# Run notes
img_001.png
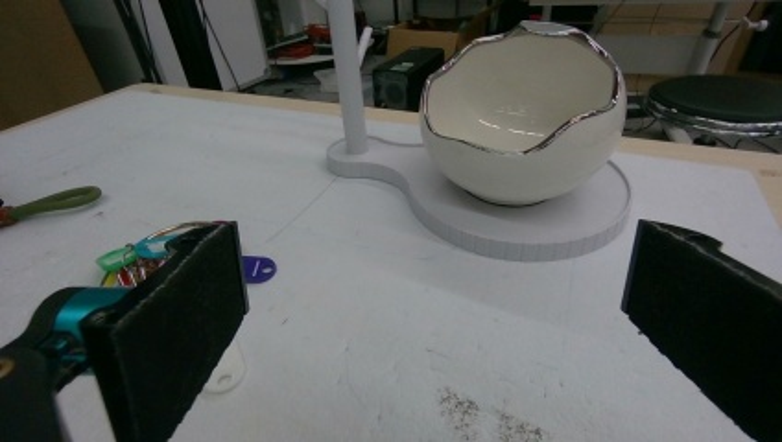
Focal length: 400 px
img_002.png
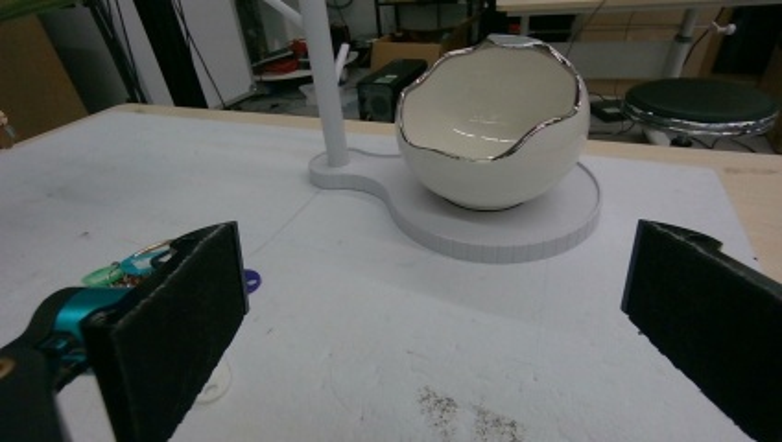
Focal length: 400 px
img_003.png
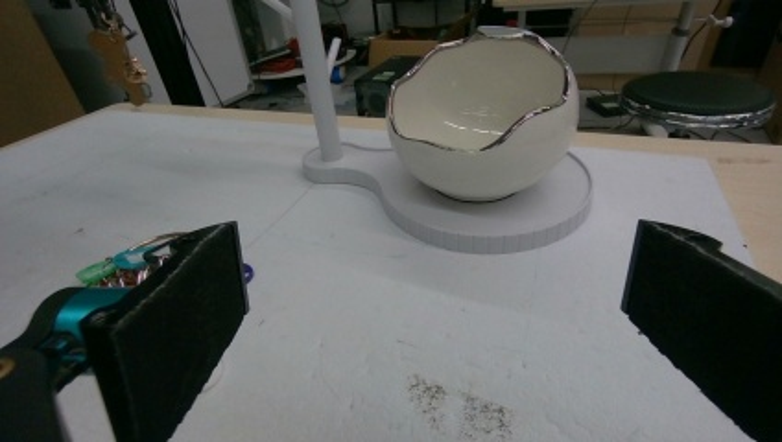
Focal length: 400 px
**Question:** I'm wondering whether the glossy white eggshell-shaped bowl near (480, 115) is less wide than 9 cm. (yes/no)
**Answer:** No

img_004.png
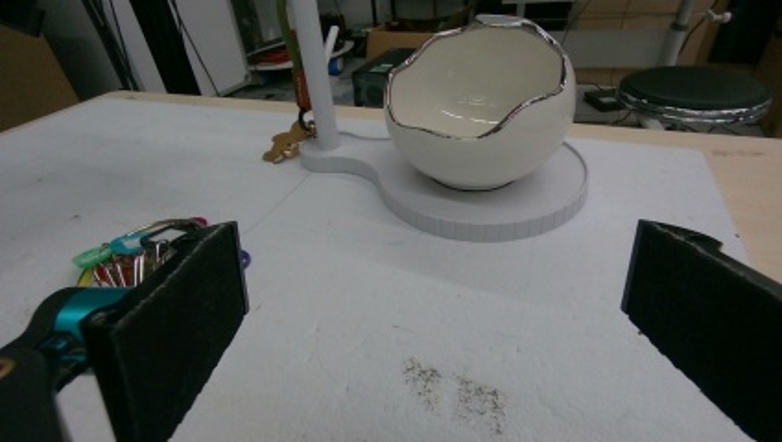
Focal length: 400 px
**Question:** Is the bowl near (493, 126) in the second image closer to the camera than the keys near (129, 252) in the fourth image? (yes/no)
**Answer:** No

